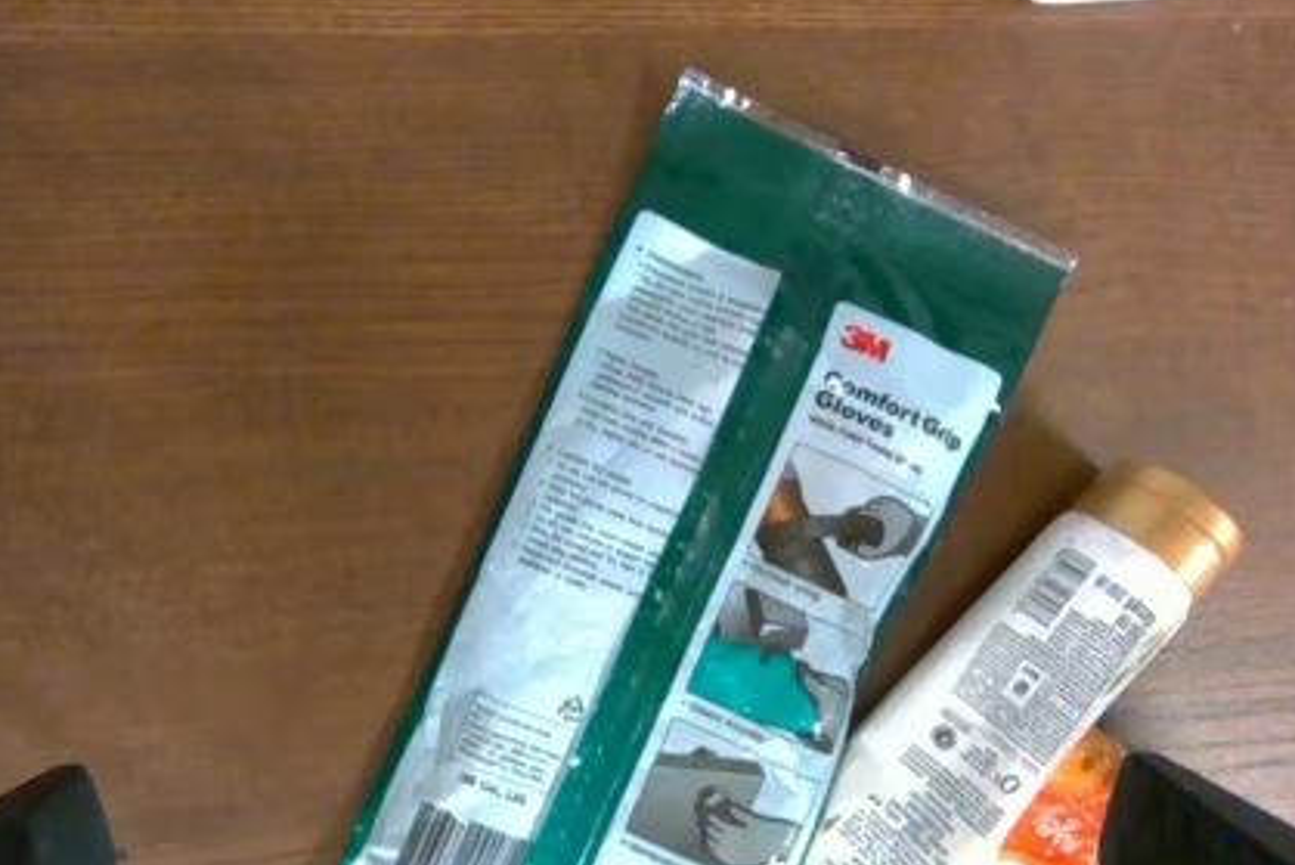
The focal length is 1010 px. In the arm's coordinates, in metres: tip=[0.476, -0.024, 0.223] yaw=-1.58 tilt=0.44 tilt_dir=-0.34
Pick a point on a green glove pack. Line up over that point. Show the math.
Green glove pack: at (701, 522)
Going straight down, the gripper lands at: (501, 535)
Error right in the image ≈ 0.063 m
Error up in the image ≈ 0.005 m
Image right, in the arm's axes = (cos(yaw), sin(yaw)) = (cos(-1.58), sin(-1.58)) = (-0.009, -1.000)
Image up, in the arm's axes = (-sin(yaw), cos(yaw)) = (1.000, -0.009)
Move = error right · image right + error up · image up = 0.063 · (-0.009, -1.000) + 0.005 · (1.000, -0.009) = (0.004, -0.063) m
Goal = tip + move = (0.476, -0.024) + (0.004, -0.063) = (0.480, -0.087) m
Distance to move = √(0.004² + (-0.063)²) = 0.063 m
Lined up to begin with (within 0.02 m)? 0.063 ≥ 0.02, so no
